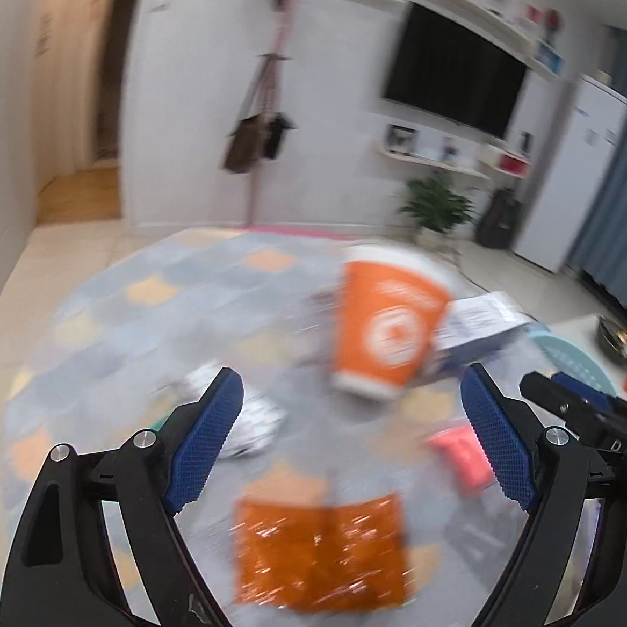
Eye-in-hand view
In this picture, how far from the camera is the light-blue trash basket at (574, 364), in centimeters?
55.3
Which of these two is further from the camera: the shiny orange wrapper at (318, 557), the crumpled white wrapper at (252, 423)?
crumpled white wrapper
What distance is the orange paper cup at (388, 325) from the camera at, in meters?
0.241
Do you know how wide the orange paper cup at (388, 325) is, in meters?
0.083
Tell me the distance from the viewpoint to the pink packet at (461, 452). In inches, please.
8.7
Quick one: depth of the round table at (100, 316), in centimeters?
25.3
